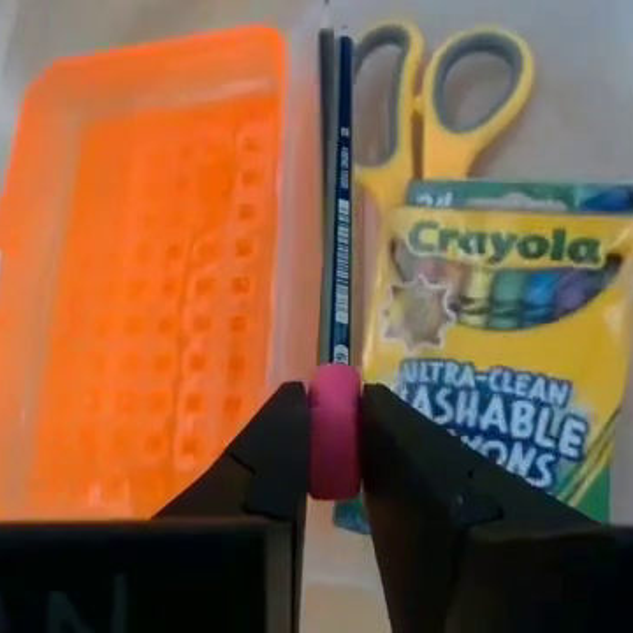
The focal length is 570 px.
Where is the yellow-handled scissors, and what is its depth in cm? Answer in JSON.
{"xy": [456, 143], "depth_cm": 20.5}
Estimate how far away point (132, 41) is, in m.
0.328
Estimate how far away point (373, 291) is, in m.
0.172
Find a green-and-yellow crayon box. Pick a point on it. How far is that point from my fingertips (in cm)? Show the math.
Where the fingertips would meet: at (335, 422), depth ≈ 11.0 cm
Green-and-yellow crayon box: at (502, 301), depth ≈ 15.5 cm
Forward = object depth - fingertip depth = 15.5 - 11.0 = 4.5 cm
Right of the fingertips ≈ 5.0 cm
Down from the fingertips ≈ -2.5 cm
Distance = √(forward² + right² + down²) = √(4.5² + 5.0² + (-2.5)²) = 7.2 cm
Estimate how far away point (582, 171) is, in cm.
19.7
